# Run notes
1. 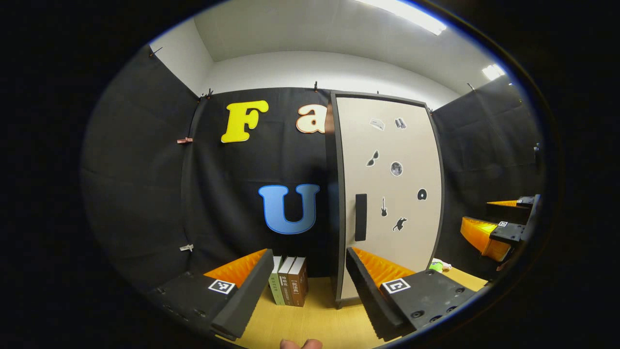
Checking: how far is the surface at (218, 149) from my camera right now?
About 29.6 inches
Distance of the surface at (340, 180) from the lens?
About 16.4 inches
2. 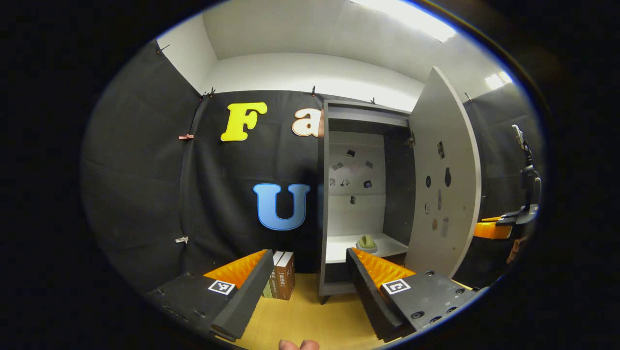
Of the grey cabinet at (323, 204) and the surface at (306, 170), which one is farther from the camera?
The surface at (306, 170)
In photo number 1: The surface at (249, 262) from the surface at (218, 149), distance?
About 32.7 inches
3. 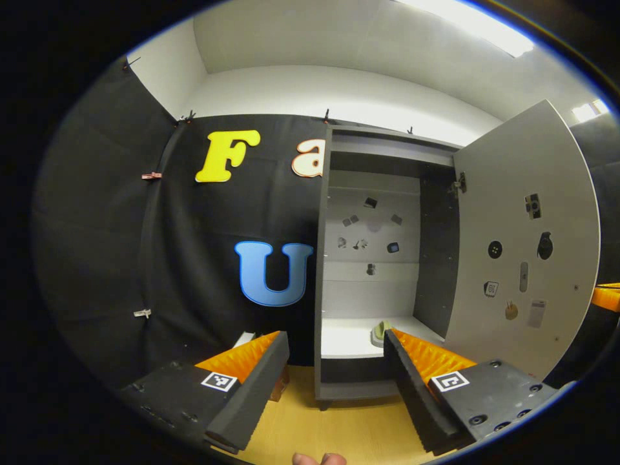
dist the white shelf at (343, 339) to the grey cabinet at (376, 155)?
About 23.4 inches
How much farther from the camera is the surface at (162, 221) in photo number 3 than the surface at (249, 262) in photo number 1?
24.9 inches
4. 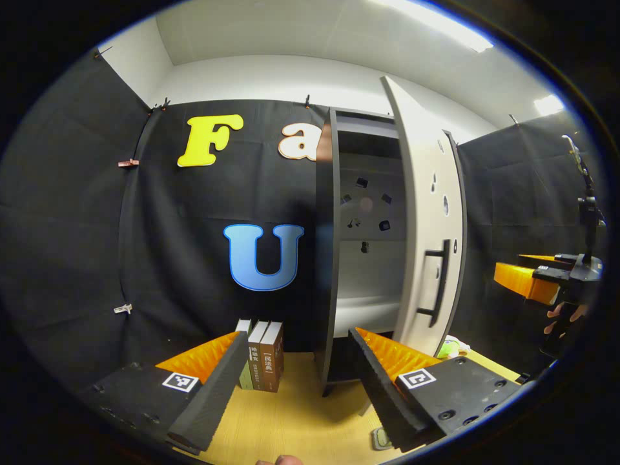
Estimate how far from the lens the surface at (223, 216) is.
About 30.0 inches
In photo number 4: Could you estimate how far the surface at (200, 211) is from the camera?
About 28.8 inches
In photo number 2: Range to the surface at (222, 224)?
About 29.6 inches
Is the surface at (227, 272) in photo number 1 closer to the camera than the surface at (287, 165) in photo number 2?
Yes
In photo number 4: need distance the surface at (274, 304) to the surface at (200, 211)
About 20.8 inches
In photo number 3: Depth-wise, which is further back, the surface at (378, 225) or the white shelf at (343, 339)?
The surface at (378, 225)
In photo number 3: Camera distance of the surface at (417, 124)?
About 37.3 inches
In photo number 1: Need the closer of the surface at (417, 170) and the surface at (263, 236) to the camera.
The surface at (417, 170)
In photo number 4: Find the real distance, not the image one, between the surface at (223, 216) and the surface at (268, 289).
About 15.3 inches
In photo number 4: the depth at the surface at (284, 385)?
About 20.5 inches
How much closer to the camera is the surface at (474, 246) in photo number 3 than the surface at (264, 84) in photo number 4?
18.8 inches
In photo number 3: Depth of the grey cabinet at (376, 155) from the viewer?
About 20.2 inches
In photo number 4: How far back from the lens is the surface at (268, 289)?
About 31.9 inches
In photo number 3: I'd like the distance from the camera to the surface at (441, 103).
About 37.8 inches
